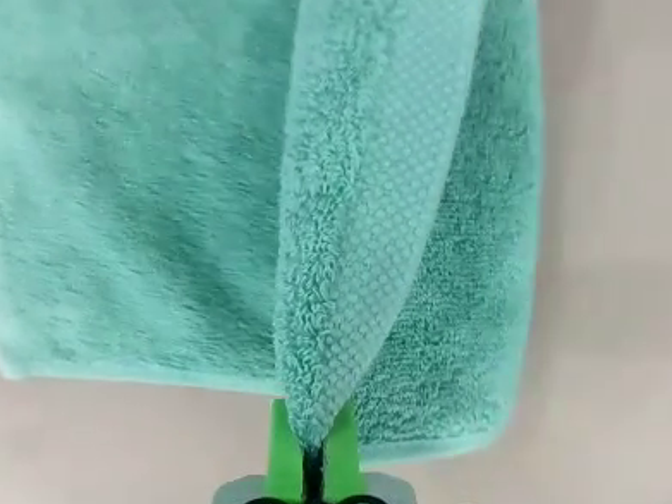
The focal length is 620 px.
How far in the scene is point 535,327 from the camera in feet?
0.69

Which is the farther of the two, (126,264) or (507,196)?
(126,264)

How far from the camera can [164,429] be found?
236mm

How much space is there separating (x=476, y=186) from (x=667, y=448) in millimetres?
142

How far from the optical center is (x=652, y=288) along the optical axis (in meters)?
0.20

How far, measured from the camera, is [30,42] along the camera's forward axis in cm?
19.0

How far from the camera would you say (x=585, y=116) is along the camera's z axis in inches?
7.43

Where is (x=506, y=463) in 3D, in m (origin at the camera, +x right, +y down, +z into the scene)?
(0.067, 0.082, 0.229)

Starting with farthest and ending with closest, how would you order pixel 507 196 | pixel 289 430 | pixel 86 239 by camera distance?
pixel 86 239 → pixel 507 196 → pixel 289 430

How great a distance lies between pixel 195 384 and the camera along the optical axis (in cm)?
21.8

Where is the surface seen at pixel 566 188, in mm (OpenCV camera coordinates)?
(76, -21, 196)

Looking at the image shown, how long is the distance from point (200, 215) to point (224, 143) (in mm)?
25

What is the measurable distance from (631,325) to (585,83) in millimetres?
88

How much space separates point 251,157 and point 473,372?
0.323ft

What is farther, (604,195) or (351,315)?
(604,195)

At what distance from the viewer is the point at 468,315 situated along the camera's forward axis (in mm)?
191

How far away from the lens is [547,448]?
0.738 feet
